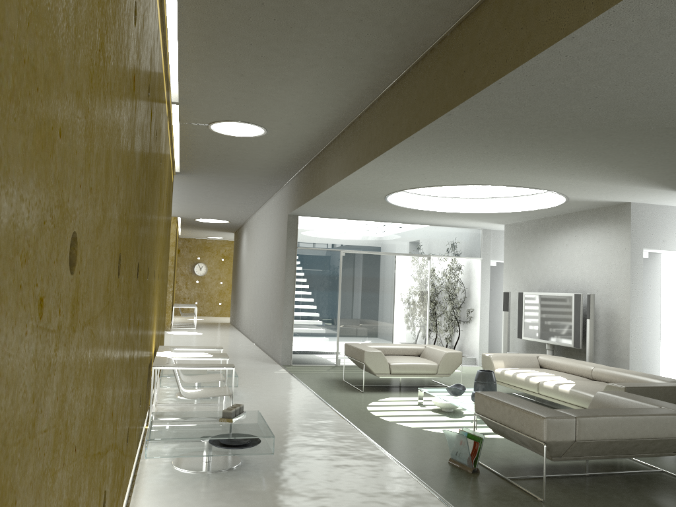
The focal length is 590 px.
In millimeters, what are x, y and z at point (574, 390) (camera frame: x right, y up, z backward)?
(2554, -1478, -6318)

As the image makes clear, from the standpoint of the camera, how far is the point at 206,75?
5.38m

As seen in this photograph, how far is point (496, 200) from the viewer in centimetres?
923

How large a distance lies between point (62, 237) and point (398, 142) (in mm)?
4278

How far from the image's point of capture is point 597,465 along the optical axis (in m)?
4.95

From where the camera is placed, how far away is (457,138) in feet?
16.2

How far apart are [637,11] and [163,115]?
383 centimetres

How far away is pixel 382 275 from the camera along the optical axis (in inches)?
432

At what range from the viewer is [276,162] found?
904 cm

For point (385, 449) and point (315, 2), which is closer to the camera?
point (315, 2)

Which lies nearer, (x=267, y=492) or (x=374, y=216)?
(x=267, y=492)

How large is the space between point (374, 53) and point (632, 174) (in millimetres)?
3164

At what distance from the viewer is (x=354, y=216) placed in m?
10.5

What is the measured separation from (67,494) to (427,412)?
19.2 feet

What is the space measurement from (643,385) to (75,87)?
19.4ft

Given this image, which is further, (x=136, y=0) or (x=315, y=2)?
(x=315, y=2)

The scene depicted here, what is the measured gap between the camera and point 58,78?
41.6 inches

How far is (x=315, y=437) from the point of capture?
216 inches

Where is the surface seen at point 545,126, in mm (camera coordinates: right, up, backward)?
(1589, 973, -4480)

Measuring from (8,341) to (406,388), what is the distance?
7977 mm

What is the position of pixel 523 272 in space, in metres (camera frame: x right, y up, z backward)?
(3.20, -0.33, -10.12)

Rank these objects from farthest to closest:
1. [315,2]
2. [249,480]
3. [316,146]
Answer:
1. [316,146]
2. [249,480]
3. [315,2]

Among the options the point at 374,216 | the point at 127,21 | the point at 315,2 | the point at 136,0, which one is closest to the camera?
the point at 127,21
